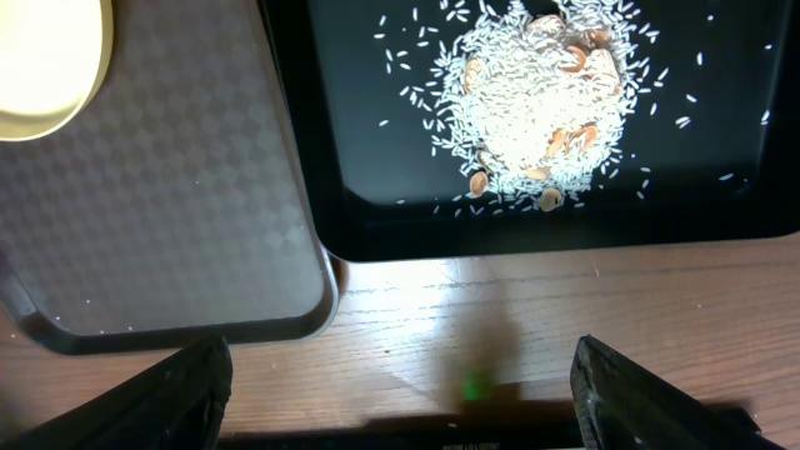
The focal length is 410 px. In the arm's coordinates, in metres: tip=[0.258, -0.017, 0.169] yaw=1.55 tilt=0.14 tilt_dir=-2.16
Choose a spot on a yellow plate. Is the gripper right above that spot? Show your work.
Yellow plate: pixel (56, 31)
Going straight down, the gripper lands at: (429, 180)
Gap right in the picture ≈ -0.243 m
Gap up in the picture ≈ 0.089 m
Picture right, in the arm's axes = (cos(yaw), sin(yaw)) = (cos(1.55), sin(1.55)) = (0.021, 1.000)
Picture up, in the arm's axes = (-sin(yaw), cos(yaw)) = (-1.000, 0.021)
Move = gap right × picture right + gap up × picture up = -0.243 × (0.021, 1.000) + 0.089 × (-1.000, 0.021) = (-0.094, -0.241) m
New position = tip + move = (0.258, -0.017) + (-0.094, -0.241) = (0.164, -0.258) m
Distance to move = √((-0.094)² + (-0.241)²) = 0.259 m
Lined up (within 0.02 m)? 0.259 ≥ 0.02, so no
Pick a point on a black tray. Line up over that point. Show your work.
Black tray: pixel (370, 168)
Going straight down, the gripper lands at: (429, 180)
Gap right in the picture ≈ -0.038 m
Gap up in the picture ≈ 0.006 m
Picture right, in the arm's axes = (cos(yaw), sin(yaw)) = (cos(1.55), sin(1.55)) = (0.021, 1.000)
Picture up, in the arm's axes = (-sin(yaw), cos(yaw)) = (-1.000, 0.021)
Move = gap right × picture right + gap up × picture up = -0.038 × (0.021, 1.000) + 0.006 × (-1.000, 0.021) = (-0.007, -0.038) m
New position = tip + move = (0.258, -0.017) + (-0.007, -0.038) = (0.251, -0.055) m
Distance to move = √((-0.007)² + (-0.038)²) = 0.039 m
Lined up already (within 0.02 m)? 0.039 ≥ 0.02, so no
